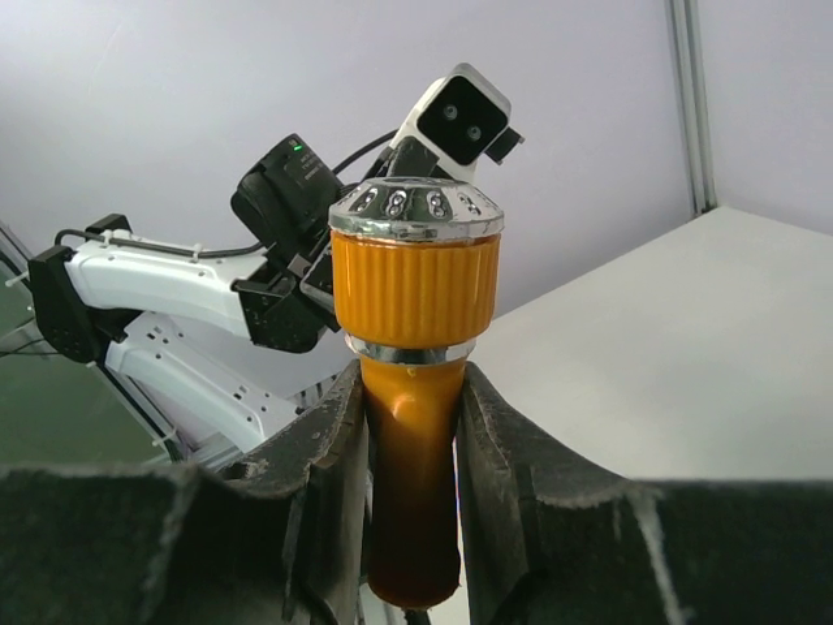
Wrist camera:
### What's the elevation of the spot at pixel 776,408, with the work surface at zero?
0.0 cm

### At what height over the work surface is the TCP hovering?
37.5 cm

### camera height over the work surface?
46.0 cm

